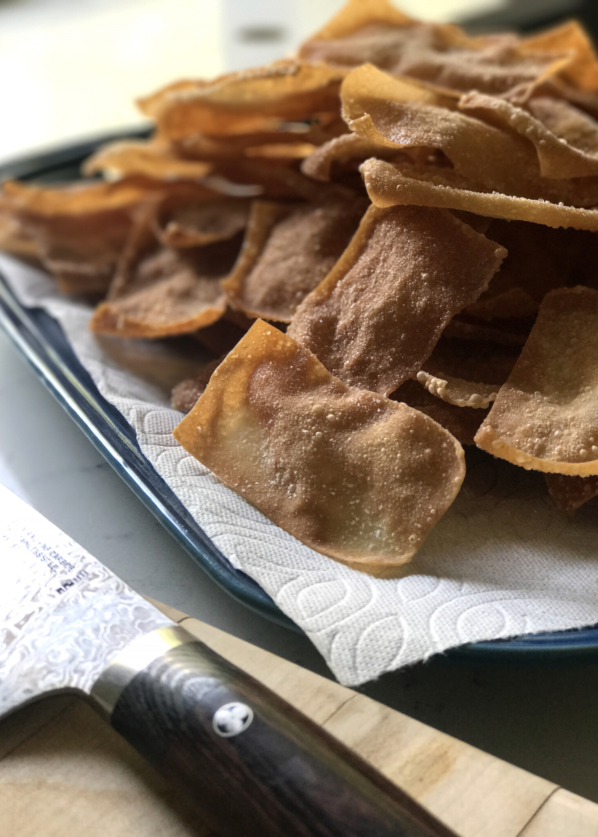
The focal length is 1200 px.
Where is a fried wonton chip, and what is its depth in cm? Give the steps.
Position in the image: (322, 453)
Opposite edges: (209, 385), (435, 520)
Size in pixels = √((435 - 209)² + (520 - 385)²) = 263 px
Physical size ≈ 7.0 cm
Distance from the camera = focal length × physical size / size in pixels = 1200 × 7.0 / 263 = 31.9 cm
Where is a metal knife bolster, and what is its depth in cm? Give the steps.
Position in the image: (134, 665)
Opposite edges: (92, 702), (178, 625)
Size in pixels = √((178 - 92)² + (702 - 625)²) = 115 px
Physical size ≈ 2.7 cm
Distance from the camera = focal length × physical size / size in pixels = 1200 × 2.7 / 115 = 28.2 cm
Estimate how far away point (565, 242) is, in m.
0.36
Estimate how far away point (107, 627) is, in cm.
28.6
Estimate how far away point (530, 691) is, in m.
0.31
